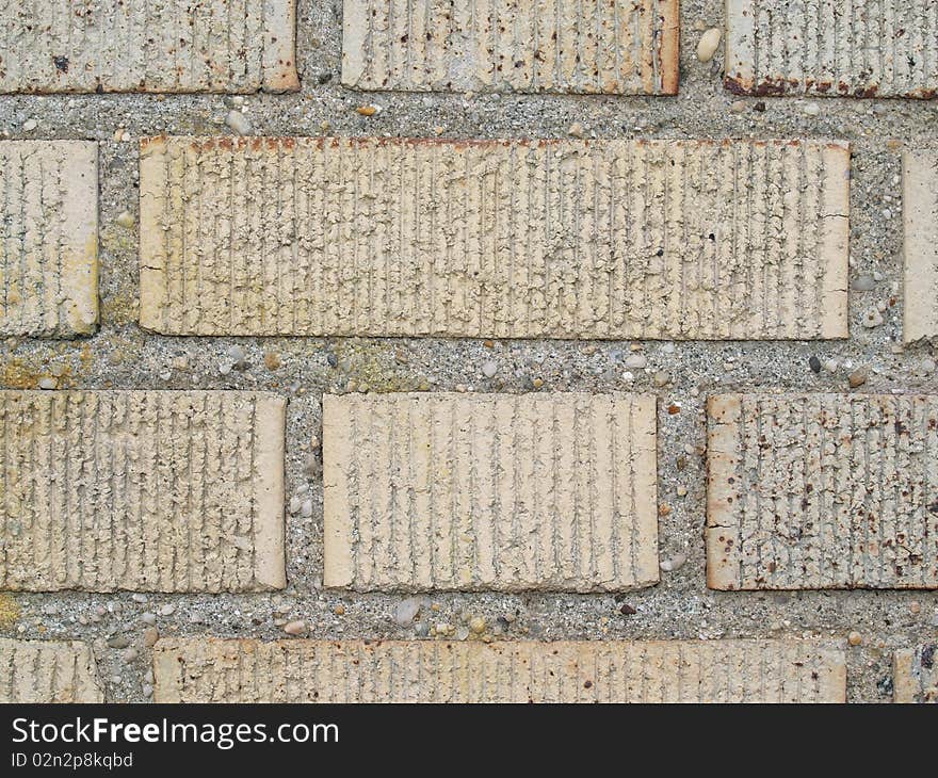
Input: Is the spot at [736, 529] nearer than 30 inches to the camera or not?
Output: Yes.
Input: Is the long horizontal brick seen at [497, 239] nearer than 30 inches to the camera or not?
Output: Yes.
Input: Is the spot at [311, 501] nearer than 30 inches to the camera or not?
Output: Yes.
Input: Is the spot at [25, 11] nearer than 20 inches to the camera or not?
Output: Yes.
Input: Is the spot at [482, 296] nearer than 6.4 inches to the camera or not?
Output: No.
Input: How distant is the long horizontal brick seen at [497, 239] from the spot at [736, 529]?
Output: Approx. 10.9 centimeters.
